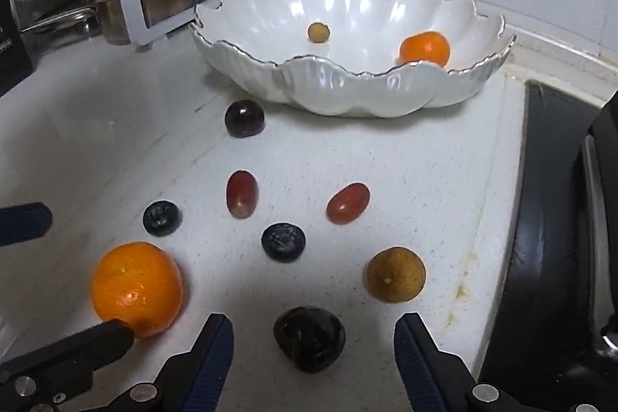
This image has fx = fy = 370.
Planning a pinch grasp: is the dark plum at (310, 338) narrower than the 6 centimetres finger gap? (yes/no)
Yes.
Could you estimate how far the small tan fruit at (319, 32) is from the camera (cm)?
Around 35.2 centimetres.
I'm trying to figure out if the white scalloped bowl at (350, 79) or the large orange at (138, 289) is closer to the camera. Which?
Closer: the large orange
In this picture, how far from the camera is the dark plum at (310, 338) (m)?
Its depth is about 0.141 metres.
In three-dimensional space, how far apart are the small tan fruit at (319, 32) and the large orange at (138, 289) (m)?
Estimated: 0.318 metres.
